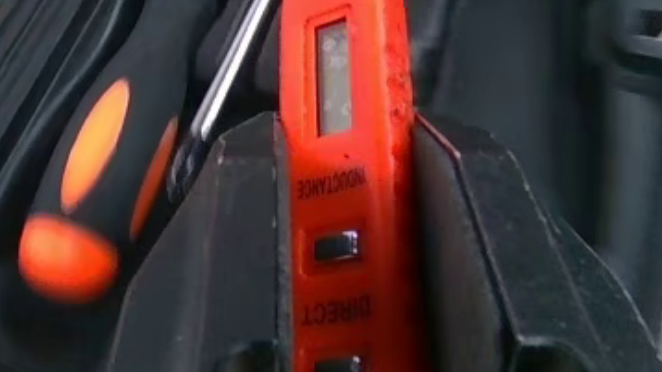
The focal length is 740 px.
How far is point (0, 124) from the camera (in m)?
0.156
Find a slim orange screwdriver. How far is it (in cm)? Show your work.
Location: (343, 76)
Opposite edges: (280, 85), (411, 79)
Apparent size = √((411 − 280)² + (85 − 79)²) = 131 px
Physical size ≈ 1.8 cm
Depth = focal length × physical size ÷ apparent size = 740 × 1.8 ÷ 131 = 10.2 cm
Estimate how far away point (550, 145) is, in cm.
15.5
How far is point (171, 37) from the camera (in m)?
0.171
